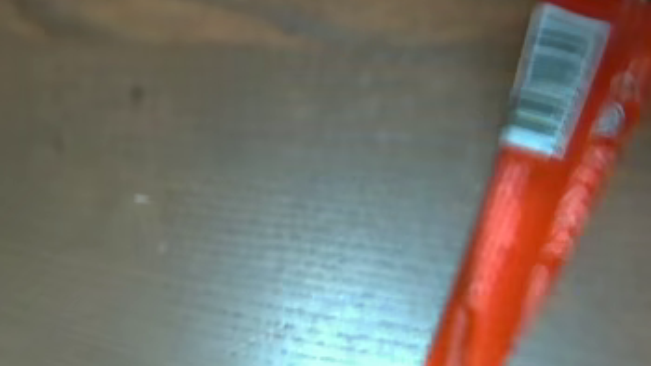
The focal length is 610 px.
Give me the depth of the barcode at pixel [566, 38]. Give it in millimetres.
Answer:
149 mm from the camera.
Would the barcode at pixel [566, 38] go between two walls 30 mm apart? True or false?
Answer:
True.
